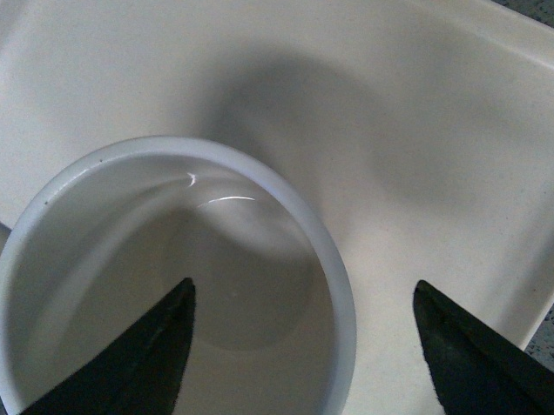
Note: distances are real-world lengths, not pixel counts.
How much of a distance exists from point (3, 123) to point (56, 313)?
13.6 cm

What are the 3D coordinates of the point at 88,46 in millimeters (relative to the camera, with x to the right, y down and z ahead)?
(-97, -83, 177)

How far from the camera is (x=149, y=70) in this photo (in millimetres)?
172

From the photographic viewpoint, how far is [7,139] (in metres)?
0.179

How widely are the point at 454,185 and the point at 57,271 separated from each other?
0.506ft

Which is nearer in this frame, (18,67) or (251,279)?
(251,279)

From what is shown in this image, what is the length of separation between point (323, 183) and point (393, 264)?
0.157 feet

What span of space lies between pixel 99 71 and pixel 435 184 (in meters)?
0.173

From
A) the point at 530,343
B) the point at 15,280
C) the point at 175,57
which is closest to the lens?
the point at 15,280

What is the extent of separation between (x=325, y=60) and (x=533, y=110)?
0.312ft

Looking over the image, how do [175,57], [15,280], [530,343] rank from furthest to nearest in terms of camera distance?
1. [175,57]
2. [530,343]
3. [15,280]

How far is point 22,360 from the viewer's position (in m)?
0.086

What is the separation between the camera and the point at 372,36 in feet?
0.531

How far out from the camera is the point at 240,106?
166mm

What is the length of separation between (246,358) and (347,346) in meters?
0.094

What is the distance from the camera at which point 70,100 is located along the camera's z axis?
0.578ft

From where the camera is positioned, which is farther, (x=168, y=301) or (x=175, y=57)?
(x=175, y=57)

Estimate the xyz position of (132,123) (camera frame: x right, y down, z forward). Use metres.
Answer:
(-0.071, -0.042, 0.171)

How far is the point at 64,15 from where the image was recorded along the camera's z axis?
180 mm

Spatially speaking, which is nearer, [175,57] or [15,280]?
[15,280]

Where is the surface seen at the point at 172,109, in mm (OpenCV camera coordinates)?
(-51, -48, 170)

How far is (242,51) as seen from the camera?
168 mm

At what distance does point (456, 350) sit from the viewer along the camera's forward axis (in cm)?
7.9
